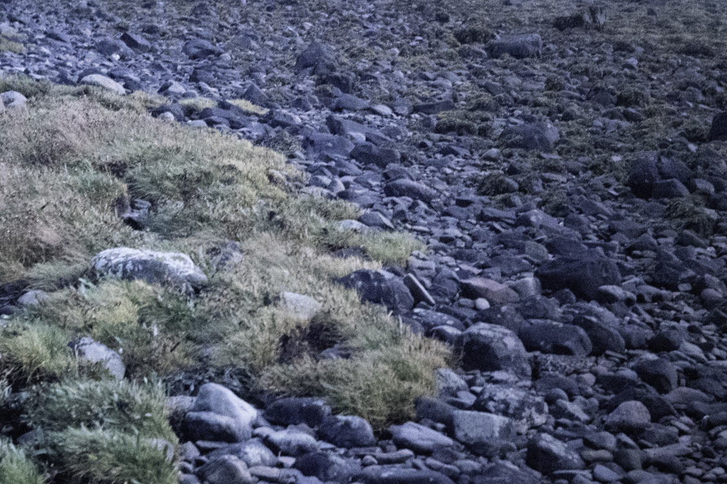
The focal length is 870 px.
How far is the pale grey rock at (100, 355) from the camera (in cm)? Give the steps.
Edges: (69, 344), (124, 377)
True size: about 39.0 cm
Size in pixels = sqrt((124 - 69)^2 + (377 - 344)^2) = 64 px
Depth = focal length * true size / size in pixels = 870 * 39.0 / 64 = 530.2 cm
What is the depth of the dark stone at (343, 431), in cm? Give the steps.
Edges: (317, 430), (373, 432)
True size: about 32.5 cm
Size in pixels = sqrt((373 - 317)^2 + (432 - 430)^2) = 56 px
Depth = focal length * true size / size in pixels = 870 * 32.5 / 56 = 504.9 cm
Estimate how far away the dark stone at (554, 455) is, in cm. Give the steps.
Edges: (529, 440), (583, 467)
True size: about 34.1 cm
Size in pixels = sqrt((583 - 529)^2 + (467 - 440)^2) = 60 px
Depth = focal length * true size / size in pixels = 870 * 34.1 / 60 = 494.4 cm
